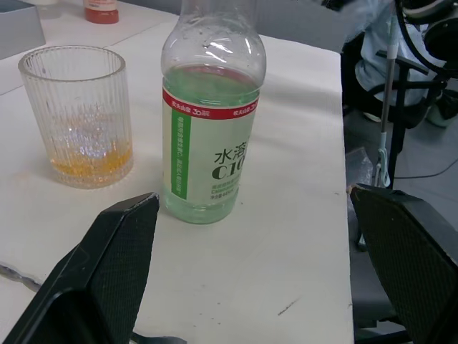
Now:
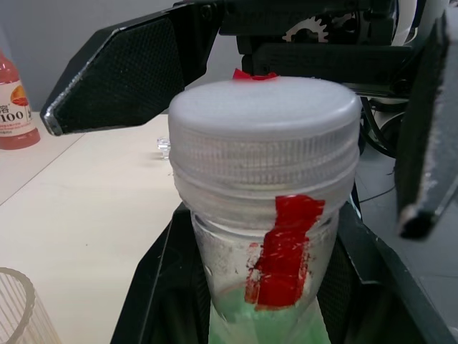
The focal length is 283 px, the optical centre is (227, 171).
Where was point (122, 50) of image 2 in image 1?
out of view
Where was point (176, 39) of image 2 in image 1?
out of view
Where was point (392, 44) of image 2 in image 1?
out of view
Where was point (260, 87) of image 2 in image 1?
out of view
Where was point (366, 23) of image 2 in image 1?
out of view
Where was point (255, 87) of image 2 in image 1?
out of view
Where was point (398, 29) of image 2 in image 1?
out of view
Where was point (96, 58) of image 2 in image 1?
out of view
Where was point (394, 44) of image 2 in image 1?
out of view
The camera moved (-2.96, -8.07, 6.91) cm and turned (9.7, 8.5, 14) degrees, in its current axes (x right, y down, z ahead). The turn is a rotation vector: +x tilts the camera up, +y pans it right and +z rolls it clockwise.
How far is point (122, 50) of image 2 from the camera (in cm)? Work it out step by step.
Same point in image 1: out of view, so can't triangulate
Estimated depth ≈ 6.5 cm
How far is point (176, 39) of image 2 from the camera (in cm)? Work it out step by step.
Same point in image 1: out of view, so can't triangulate
Estimated depth ≈ 8.1 cm
